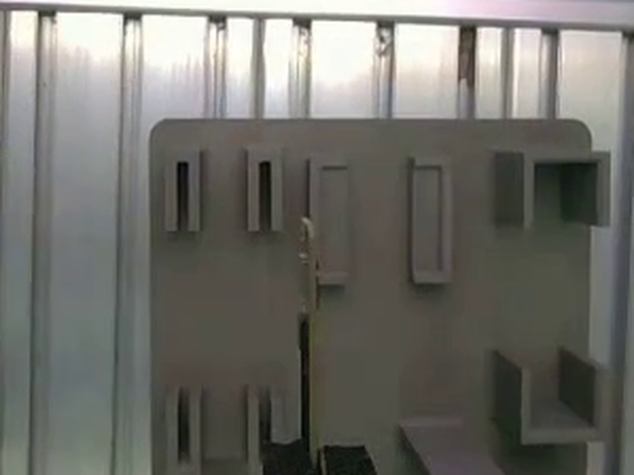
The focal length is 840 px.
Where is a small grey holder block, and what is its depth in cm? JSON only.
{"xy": [543, 406], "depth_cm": 39.0}
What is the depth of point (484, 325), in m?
0.40
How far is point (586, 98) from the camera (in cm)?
40.3
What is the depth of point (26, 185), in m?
0.40
